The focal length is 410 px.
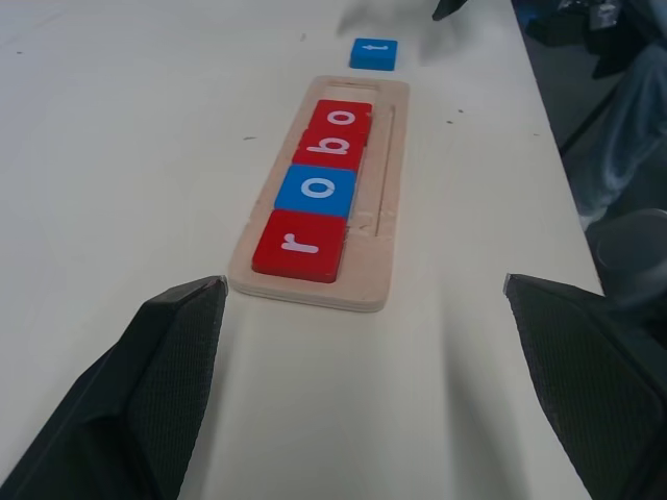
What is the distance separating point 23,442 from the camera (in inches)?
4.60

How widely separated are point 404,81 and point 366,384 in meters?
0.213

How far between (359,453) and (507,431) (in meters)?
0.043

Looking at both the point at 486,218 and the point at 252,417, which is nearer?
the point at 252,417

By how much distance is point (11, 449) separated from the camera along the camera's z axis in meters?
0.115

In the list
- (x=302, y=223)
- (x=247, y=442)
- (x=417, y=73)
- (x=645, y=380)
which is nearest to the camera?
(x=645, y=380)

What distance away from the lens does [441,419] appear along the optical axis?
12.1 cm

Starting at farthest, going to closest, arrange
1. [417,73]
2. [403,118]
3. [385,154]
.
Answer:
[417,73], [403,118], [385,154]

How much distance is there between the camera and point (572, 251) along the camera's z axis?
168 mm

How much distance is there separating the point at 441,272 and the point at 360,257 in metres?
0.032

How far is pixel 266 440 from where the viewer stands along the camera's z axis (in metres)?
0.117

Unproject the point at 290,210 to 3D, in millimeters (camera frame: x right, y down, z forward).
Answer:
(-18, -16, 169)

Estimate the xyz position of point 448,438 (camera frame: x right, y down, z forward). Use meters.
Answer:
(0.033, 0.054, 0.118)

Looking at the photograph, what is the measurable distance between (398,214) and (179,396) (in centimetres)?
13.0

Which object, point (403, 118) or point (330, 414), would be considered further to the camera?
point (403, 118)

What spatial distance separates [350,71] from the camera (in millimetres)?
284

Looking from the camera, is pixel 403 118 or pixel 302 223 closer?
pixel 302 223

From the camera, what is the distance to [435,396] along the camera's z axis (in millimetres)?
126

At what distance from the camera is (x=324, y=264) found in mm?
150

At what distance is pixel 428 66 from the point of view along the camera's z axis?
0.288m

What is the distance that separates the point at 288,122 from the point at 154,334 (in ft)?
0.625

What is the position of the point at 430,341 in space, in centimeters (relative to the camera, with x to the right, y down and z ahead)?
(3.2, 3.0, 13.9)

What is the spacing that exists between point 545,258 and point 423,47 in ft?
0.700
